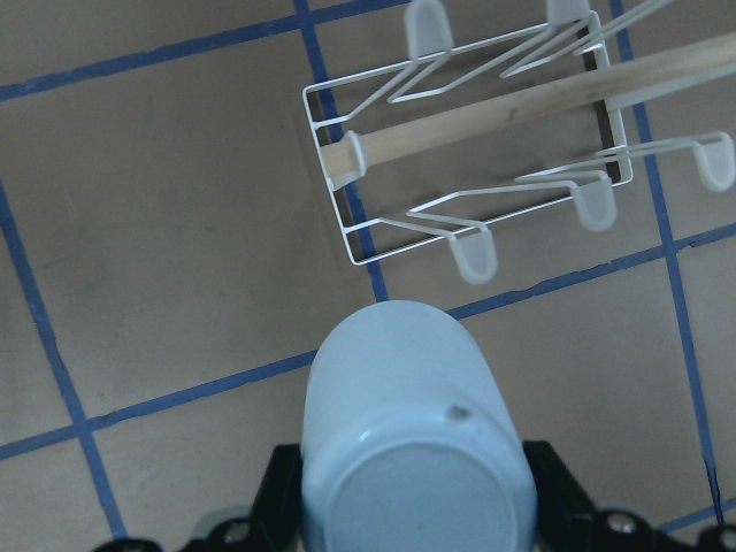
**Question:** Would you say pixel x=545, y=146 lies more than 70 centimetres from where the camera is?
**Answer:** No

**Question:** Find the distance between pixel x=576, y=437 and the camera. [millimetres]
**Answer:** 442 millimetres

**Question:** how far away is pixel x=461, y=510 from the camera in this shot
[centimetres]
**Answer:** 13.5 centimetres

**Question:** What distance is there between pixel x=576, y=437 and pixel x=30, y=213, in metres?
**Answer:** 0.450 metres

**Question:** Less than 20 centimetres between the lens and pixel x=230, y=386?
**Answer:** No

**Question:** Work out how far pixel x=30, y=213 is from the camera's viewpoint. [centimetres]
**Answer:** 37.1 centimetres

